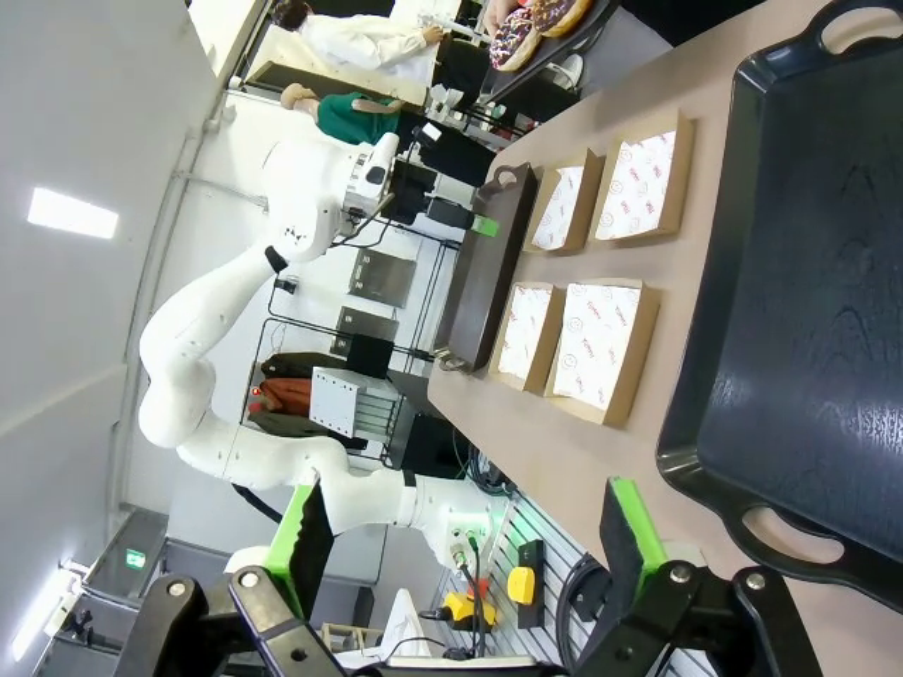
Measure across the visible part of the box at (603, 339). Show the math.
Physical size: about 15.3 cm
Endpoints: (585, 419), (617, 279)
Size in pixels = sqrt((617 - 585)^2 + (419 - 279)^2) = 144 px
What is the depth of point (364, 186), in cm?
65.0
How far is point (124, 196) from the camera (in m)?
2.654
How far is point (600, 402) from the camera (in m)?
0.505
